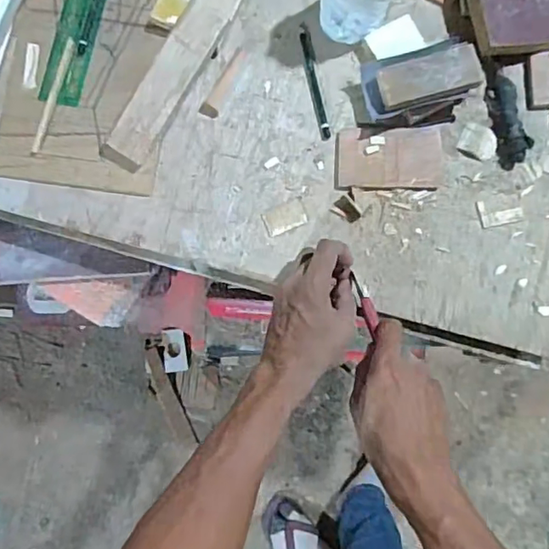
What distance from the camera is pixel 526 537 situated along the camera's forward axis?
1.147 meters

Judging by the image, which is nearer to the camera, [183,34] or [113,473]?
[183,34]

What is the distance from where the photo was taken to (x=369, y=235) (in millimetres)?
552

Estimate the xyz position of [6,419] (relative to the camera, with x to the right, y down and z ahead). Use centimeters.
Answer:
(-63.6, 34.3, 126.7)

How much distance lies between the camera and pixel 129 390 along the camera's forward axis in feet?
4.163

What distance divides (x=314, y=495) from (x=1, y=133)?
0.970 metres

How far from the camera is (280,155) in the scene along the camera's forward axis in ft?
1.861

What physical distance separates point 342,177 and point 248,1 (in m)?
0.223

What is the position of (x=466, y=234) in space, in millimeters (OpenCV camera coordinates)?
(191, -40, 548)

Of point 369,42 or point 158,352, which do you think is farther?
point 158,352

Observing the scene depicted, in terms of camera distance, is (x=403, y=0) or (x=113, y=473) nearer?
(x=403, y=0)

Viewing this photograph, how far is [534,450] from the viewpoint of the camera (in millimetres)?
1177

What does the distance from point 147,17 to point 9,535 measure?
1192mm

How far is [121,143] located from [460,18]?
14.61 inches

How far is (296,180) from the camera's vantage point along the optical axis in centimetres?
56.2

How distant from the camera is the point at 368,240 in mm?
551

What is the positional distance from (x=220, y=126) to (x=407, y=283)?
253 millimetres

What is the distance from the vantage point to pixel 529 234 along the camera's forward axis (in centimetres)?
54.4

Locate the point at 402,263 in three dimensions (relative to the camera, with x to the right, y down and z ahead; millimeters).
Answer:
(128, -12, 550)

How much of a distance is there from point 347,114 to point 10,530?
1.220 metres

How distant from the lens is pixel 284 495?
1.211 meters
